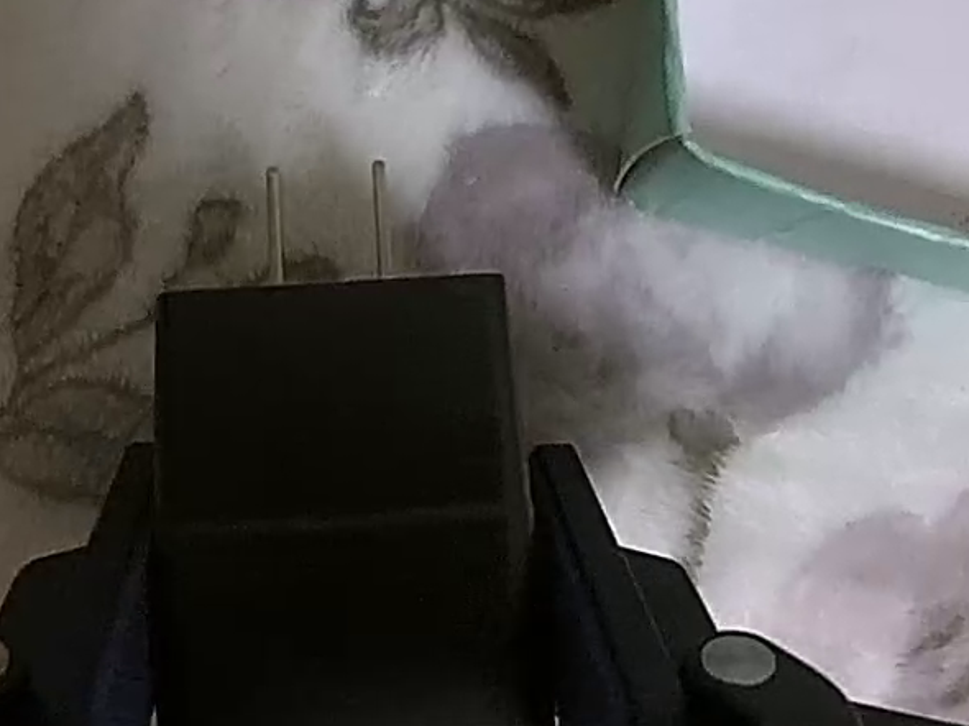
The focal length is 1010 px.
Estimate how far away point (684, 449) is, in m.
0.12
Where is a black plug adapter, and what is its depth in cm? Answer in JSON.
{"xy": [340, 467], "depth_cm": 10.0}
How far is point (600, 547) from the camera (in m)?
0.09
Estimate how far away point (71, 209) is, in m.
0.13
